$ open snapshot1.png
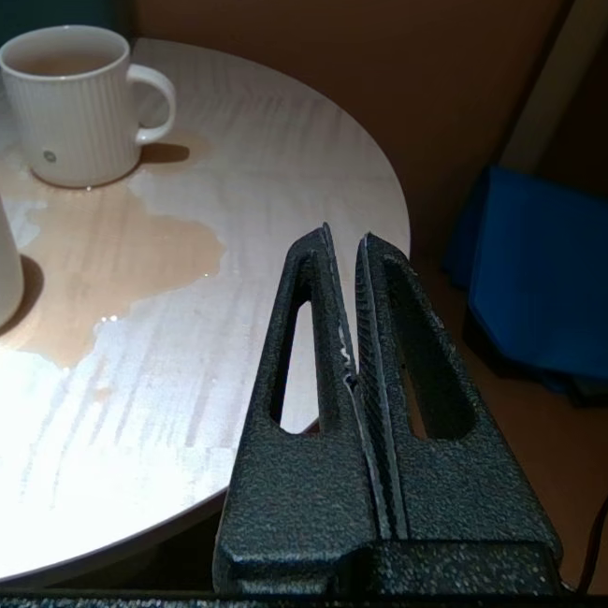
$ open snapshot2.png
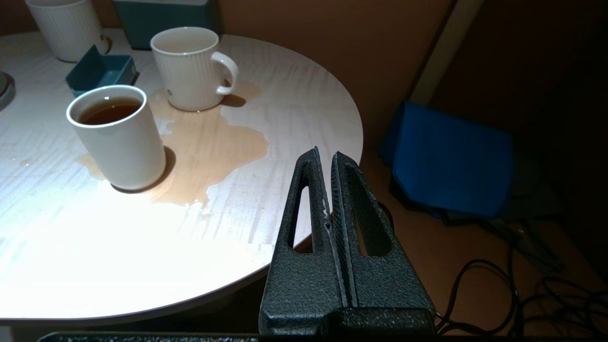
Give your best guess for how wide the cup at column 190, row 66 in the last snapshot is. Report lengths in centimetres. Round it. For the cup at column 190, row 66 in the last snapshot, the width is 10 cm.
